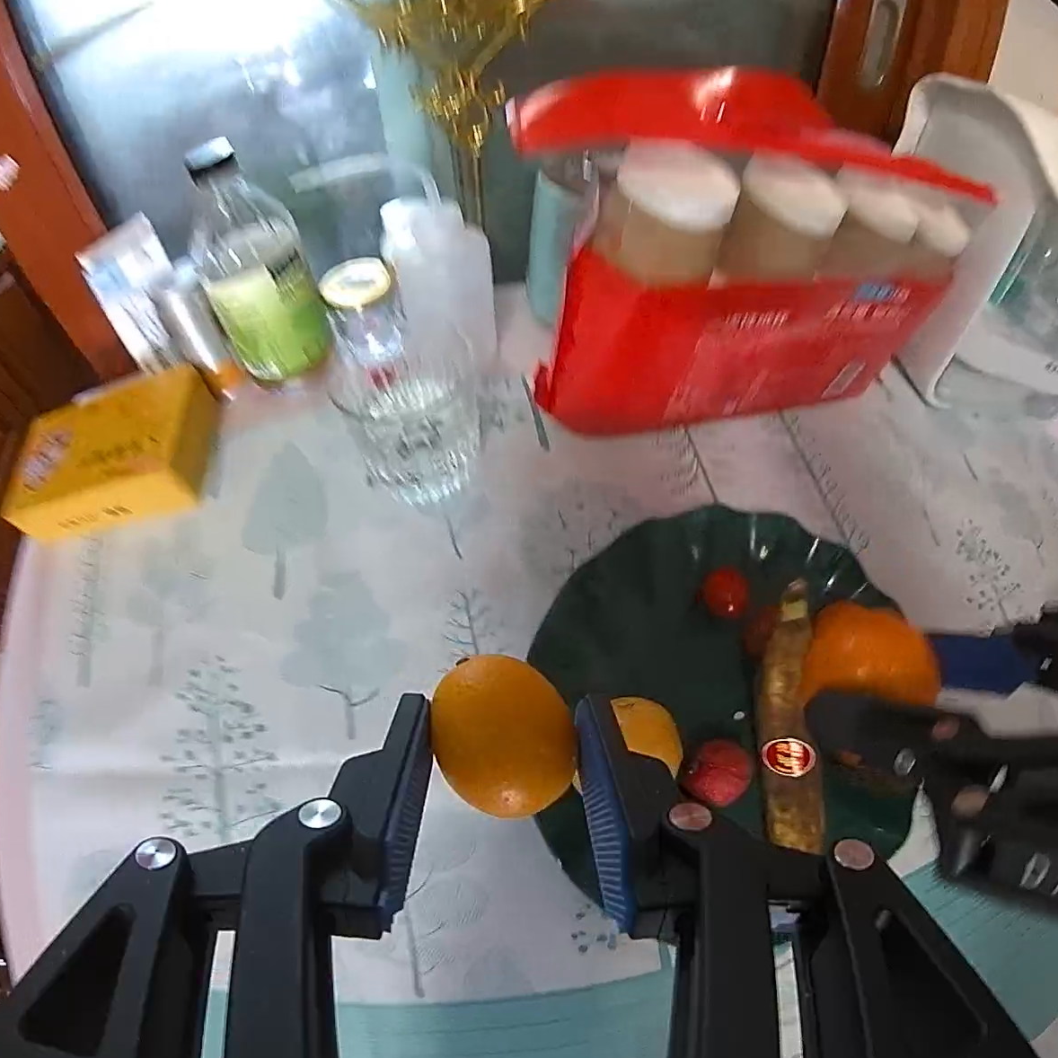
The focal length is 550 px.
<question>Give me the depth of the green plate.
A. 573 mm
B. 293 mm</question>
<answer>B</answer>
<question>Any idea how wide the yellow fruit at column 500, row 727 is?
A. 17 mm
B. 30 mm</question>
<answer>B</answer>
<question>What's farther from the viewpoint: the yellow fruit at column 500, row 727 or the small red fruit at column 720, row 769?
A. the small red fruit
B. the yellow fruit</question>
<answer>A</answer>
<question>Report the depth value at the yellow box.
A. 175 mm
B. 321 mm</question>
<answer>B</answer>
